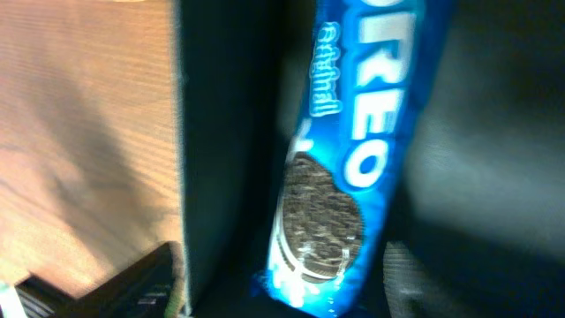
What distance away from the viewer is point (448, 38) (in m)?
0.114

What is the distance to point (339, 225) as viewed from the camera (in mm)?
106

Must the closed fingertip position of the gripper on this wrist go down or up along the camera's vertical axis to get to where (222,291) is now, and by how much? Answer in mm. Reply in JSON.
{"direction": "down", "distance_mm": 25}

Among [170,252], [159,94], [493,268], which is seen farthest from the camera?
[159,94]

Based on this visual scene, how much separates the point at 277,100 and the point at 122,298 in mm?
110

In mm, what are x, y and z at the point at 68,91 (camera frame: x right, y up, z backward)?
(-167, 52, -224)

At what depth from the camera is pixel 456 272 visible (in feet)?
0.476

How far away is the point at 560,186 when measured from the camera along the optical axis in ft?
0.382

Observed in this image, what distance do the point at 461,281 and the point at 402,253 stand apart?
9.3 cm

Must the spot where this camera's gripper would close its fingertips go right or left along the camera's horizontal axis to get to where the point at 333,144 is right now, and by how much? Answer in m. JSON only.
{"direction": "right", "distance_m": 0.019}

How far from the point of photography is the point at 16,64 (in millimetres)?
239

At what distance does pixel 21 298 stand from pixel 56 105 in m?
0.318

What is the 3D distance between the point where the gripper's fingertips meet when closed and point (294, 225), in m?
0.018

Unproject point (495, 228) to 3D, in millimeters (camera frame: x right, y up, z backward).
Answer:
(100, -33, -131)

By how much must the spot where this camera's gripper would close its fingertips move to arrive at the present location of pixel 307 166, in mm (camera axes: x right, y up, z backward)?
(10, 32, -9)

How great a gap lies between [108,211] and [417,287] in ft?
0.881

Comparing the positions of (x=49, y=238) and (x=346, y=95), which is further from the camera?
(x=49, y=238)

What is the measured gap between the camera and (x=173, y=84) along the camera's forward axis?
7.12 inches

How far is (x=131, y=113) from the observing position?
20.4 centimetres

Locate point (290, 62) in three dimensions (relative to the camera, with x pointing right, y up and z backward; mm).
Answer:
(5, 47, -142)

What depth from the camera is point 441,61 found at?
117mm

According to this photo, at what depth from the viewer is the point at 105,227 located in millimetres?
271

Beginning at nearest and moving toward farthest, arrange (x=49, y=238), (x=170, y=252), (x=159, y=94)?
(x=170, y=252), (x=159, y=94), (x=49, y=238)

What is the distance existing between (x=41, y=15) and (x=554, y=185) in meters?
0.323

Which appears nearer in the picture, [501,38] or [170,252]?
[170,252]

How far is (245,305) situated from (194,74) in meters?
0.096

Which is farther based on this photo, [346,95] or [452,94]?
[452,94]
